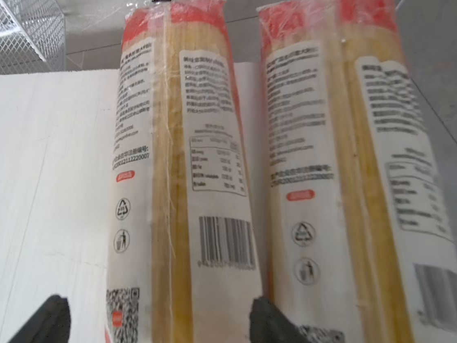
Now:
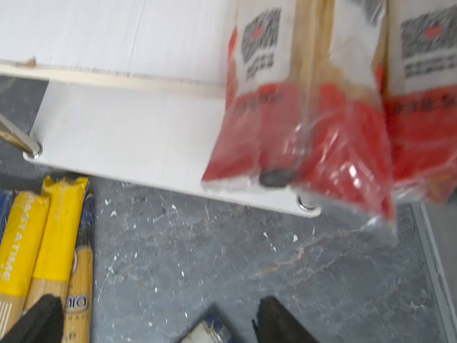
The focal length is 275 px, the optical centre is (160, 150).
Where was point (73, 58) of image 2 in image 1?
out of view
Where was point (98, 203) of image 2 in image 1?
out of view
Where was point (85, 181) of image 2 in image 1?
hidden
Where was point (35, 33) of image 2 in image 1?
out of view
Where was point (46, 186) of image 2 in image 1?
out of view
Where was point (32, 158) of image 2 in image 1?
out of view
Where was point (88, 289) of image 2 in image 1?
out of view
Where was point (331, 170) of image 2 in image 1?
out of view
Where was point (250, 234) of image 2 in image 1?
out of view
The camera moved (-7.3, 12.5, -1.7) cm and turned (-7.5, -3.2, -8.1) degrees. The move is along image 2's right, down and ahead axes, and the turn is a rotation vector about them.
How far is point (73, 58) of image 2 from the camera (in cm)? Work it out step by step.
Same point in image 1: out of view, so can't triangulate
Depth ≈ 19.1 cm
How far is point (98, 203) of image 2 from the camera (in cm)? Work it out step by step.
Same point in image 1: out of view, so can't triangulate
Depth ≈ 51.7 cm
